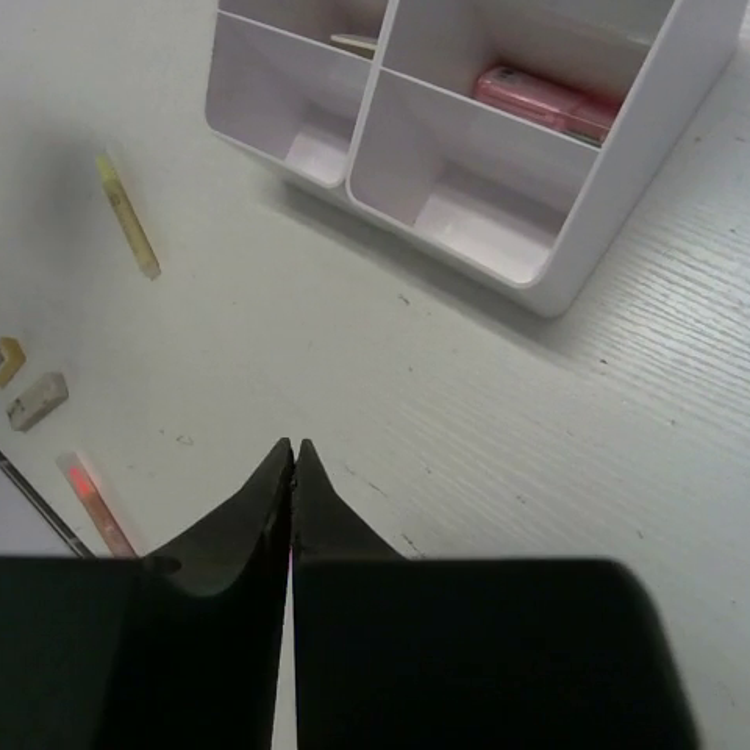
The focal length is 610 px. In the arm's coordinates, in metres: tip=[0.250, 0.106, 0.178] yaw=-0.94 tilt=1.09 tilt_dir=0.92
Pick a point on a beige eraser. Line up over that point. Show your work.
Beige eraser: at (5, 358)
Going straight down, the gripper lands at: (474, 460)
Offset right in the picture ≈ -0.346 m
Offset up in the picture ≈ 0.076 m
Picture right, in the arm's axes = (cos(yaw), sin(yaw)) = (cos(-0.94), sin(-0.94)) = (0.590, -0.808)
Picture up, in the arm's axes = (-sin(yaw), cos(yaw)) = (0.808, 0.590)
Move = offset right × picture right + offset up × picture up = -0.346 × (0.590, -0.808) + 0.076 × (0.808, 0.590) = (-0.143, 0.324) m
Goal = tip + move = (0.250, 0.106) + (-0.143, 0.324) = (0.107, 0.430) m
Distance to move = √((-0.143)² + 0.324²) = 0.354 m
Already lined up (within 0.02 m)? 0.354 ≥ 0.02, so no
